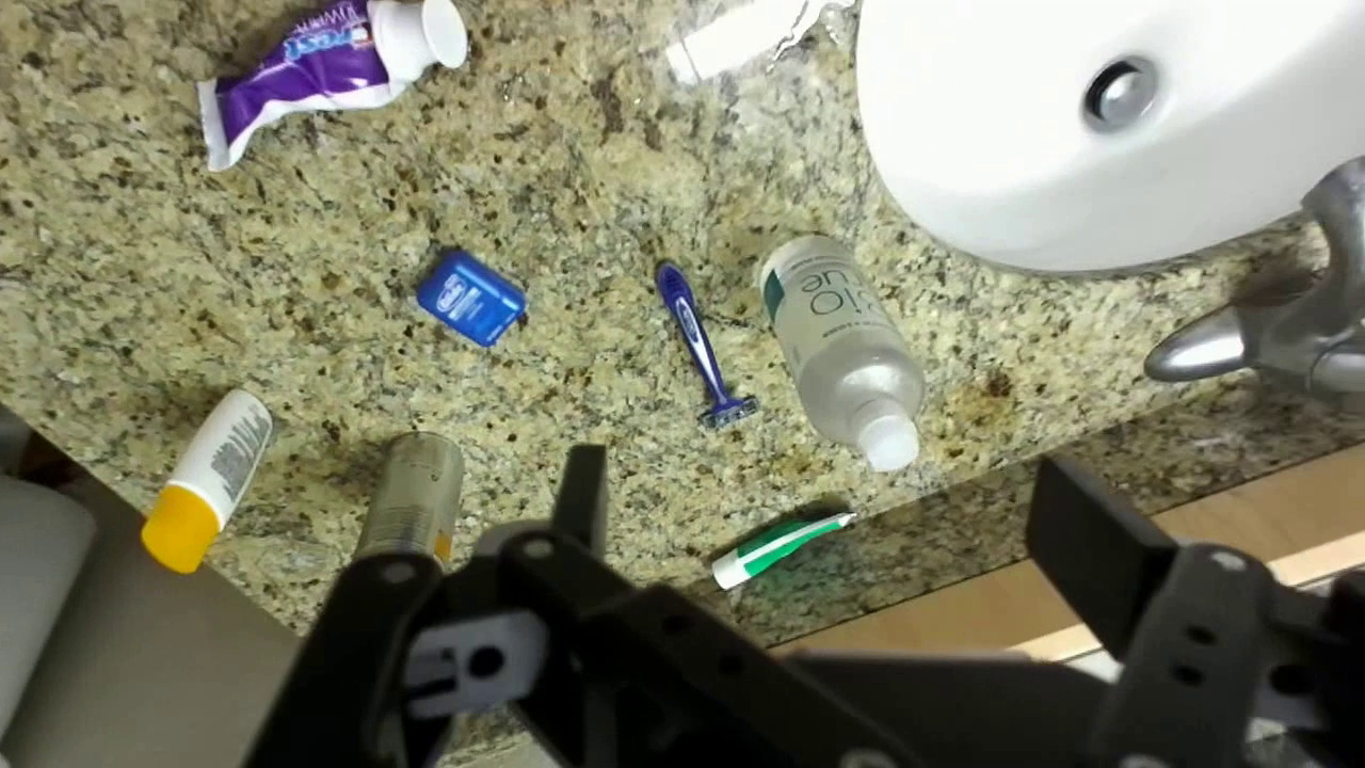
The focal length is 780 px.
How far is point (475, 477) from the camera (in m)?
0.537
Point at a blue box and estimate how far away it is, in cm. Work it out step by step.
Pixel: (466, 294)
Edge pixels: (432, 271), (509, 324)
Size in pixels = √((509 − 432)² + (324 − 271)²) = 93 px
Physical size ≈ 5.1 cm
Depth = focal length × physical size / size in pixels = 780 × 5.1 / 93 = 42.8 cm
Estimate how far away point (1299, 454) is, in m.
0.502
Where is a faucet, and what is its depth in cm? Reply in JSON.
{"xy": [1291, 334], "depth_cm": 48.7}
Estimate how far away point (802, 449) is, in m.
0.558
